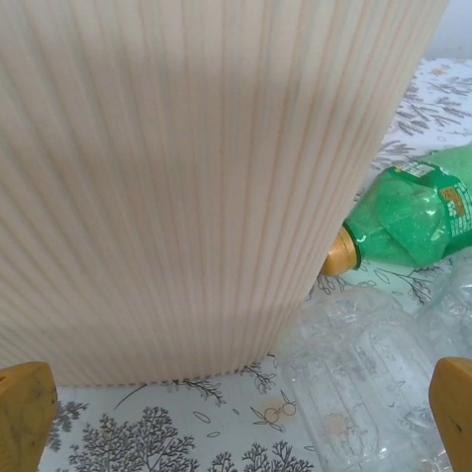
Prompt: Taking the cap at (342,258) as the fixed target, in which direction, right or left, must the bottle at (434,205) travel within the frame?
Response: Left.

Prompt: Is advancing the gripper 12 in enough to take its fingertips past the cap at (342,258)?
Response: Yes.

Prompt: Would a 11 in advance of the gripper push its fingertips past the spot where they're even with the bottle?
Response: Yes.

